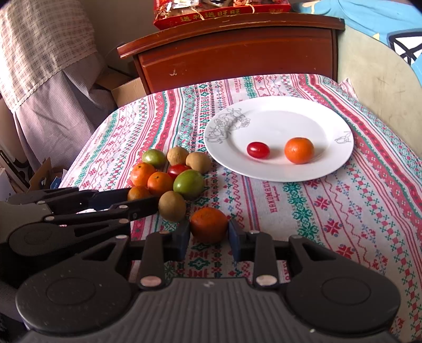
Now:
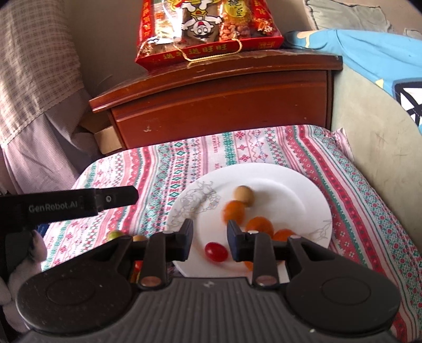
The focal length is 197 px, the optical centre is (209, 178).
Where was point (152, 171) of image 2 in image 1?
[179, 109]
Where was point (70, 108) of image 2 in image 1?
[87, 67]
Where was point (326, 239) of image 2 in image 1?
[350, 143]
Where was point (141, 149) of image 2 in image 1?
[166, 92]
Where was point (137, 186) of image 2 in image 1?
[164, 122]
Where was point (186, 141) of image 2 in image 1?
[210, 83]
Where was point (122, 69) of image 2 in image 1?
[135, 36]
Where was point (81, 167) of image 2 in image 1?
[97, 122]
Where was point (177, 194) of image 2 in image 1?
[208, 120]
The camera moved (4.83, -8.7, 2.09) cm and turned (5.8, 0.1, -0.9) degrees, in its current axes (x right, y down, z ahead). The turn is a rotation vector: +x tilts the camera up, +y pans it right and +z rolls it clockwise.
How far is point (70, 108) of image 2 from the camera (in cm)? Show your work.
Match in image 1: (87, 67)
Lens distortion: too large to triangulate
Depth ≈ 44.4 cm
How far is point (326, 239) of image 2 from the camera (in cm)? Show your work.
Match in image 1: (350, 143)
Lens distortion: too large to triangulate
Depth ≈ 17.7 cm
